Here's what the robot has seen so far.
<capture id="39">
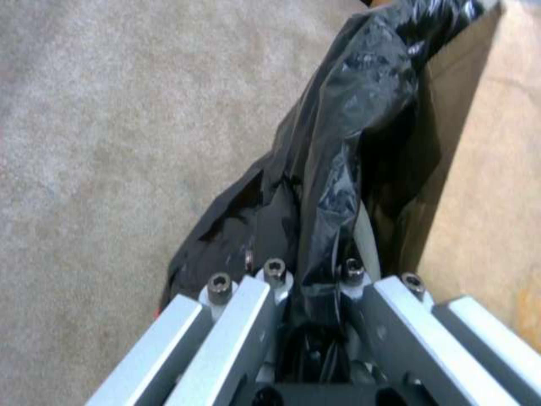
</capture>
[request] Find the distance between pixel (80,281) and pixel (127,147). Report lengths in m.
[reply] About 0.210 m.
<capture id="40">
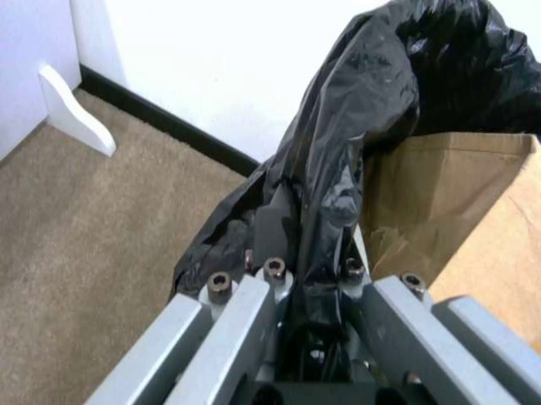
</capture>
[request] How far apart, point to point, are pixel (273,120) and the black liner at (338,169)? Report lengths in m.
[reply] About 0.534 m.
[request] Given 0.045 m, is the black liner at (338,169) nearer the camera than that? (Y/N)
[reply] N.
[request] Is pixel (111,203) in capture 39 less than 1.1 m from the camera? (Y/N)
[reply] Y.
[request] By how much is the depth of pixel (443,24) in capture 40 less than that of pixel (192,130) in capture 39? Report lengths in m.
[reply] 0.482 m.
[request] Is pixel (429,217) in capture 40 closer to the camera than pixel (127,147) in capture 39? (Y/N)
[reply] Y.
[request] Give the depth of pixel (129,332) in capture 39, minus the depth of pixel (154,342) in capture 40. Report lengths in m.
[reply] 0.369 m.
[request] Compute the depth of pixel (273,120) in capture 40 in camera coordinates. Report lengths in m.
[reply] About 0.615 m.
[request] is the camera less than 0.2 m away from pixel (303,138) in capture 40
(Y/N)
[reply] Y.
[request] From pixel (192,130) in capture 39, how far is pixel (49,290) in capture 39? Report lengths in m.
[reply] About 0.344 m.
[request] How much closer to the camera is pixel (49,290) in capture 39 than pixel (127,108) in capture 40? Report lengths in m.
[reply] 0.254 m.
